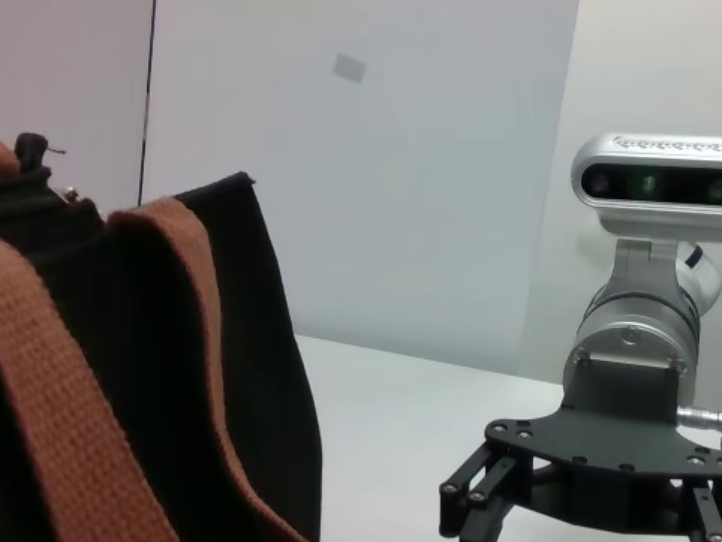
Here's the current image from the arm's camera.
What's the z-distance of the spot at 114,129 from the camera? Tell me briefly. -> Relative to the camera, the spot at 114,129 sits at a depth of 88.0 centimetres.
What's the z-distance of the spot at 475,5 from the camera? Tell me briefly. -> Relative to the camera, the spot at 475,5 sits at a depth of 80.8 centimetres.
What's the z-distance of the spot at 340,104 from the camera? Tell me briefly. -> Relative to the camera, the spot at 340,104 sits at a depth of 85.6 centimetres.
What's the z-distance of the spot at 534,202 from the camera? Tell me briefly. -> Relative to the camera, the spot at 534,202 sits at a depth of 82.2 centimetres.
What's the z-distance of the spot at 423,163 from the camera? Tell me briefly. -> Relative to the camera, the spot at 423,163 sits at a depth of 84.3 centimetres.
